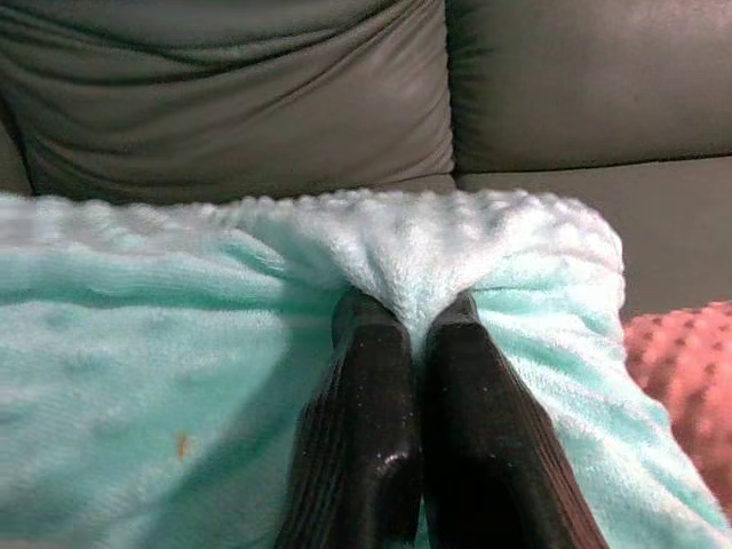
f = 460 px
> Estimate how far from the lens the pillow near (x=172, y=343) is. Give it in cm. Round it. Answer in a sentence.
It's about 10 centimetres away.
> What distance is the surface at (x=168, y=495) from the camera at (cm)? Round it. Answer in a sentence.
It's about 8 centimetres away.
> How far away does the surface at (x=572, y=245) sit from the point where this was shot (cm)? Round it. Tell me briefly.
Approximately 13 centimetres.
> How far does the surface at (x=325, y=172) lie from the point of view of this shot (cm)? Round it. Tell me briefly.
51 centimetres.
